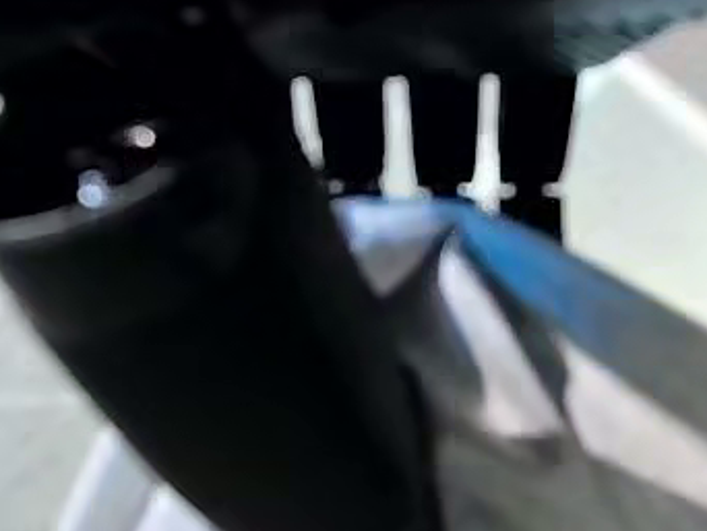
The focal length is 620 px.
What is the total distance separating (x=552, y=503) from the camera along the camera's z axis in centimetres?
7.8

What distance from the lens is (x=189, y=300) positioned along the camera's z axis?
62mm

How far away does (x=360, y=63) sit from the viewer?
7.4 cm

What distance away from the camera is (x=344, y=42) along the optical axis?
0.214ft

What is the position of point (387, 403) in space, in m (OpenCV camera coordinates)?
(0.004, 0.016, 0.074)

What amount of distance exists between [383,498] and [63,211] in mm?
47

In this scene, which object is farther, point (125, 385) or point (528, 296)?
point (528, 296)

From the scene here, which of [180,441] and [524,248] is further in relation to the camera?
[524,248]

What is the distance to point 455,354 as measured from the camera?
89 millimetres

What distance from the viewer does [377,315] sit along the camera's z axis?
7.5 cm

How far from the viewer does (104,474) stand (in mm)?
103

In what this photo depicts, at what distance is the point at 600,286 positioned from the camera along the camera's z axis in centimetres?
9.5

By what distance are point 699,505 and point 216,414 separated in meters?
0.059

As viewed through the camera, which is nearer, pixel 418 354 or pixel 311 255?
pixel 311 255

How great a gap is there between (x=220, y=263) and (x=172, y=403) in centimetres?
1.7

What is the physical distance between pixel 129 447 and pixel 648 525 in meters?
0.061

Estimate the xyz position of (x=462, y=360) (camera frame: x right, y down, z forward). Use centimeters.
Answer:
(1.6, 1.3, 8.9)

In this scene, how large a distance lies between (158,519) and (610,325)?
0.069 metres

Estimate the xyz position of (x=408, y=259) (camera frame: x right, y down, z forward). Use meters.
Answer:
(0.009, -0.001, 0.099)

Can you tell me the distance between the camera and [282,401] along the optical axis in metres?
0.069

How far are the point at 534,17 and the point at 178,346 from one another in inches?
1.93
